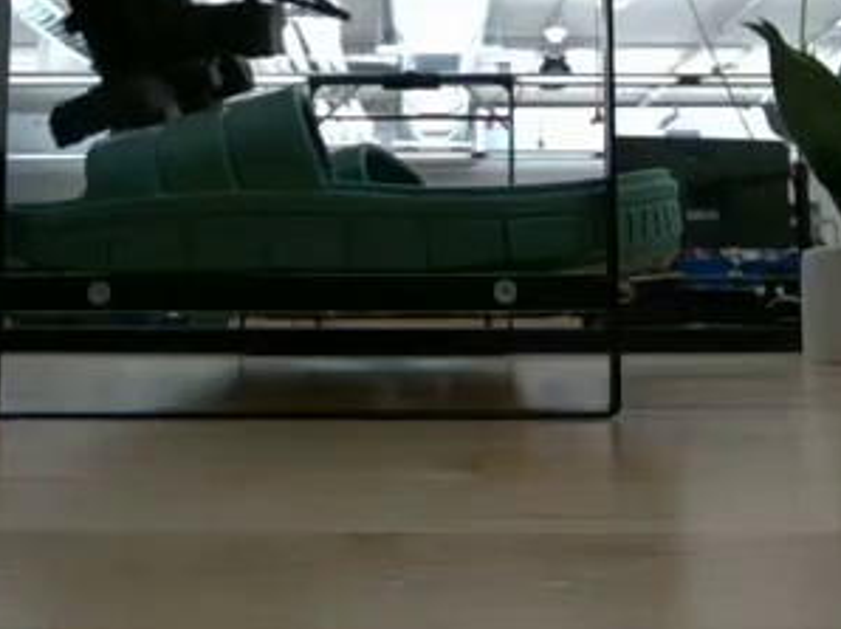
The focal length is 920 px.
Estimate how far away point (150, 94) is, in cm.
45.4
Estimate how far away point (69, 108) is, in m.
0.456
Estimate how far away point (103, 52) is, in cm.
51.9
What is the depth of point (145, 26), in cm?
51.3
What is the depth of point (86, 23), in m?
0.517
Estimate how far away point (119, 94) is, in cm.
45.2
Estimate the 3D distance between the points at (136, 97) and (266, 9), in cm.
9.6
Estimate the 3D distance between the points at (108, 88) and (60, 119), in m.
0.030
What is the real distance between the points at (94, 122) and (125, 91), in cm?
2.3
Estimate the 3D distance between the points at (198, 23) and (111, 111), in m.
0.083
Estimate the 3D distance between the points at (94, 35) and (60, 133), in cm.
8.4
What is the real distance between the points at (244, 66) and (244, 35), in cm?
9.5
